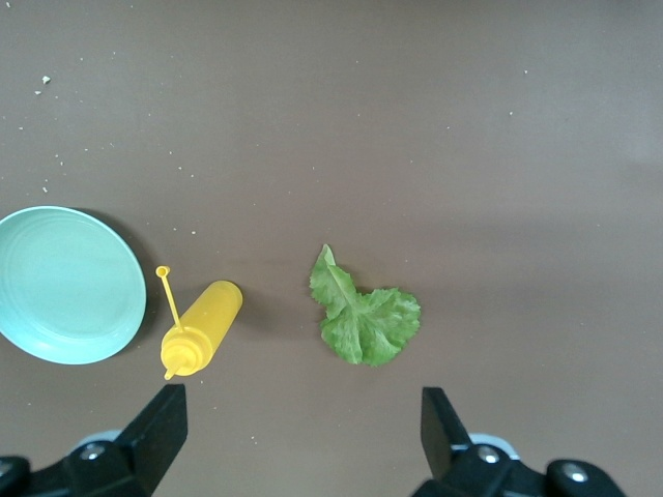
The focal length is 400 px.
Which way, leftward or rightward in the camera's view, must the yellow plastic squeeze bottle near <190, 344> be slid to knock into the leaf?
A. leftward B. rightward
B. rightward
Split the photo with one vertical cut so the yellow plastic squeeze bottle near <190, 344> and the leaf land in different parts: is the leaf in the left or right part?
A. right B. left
A. right
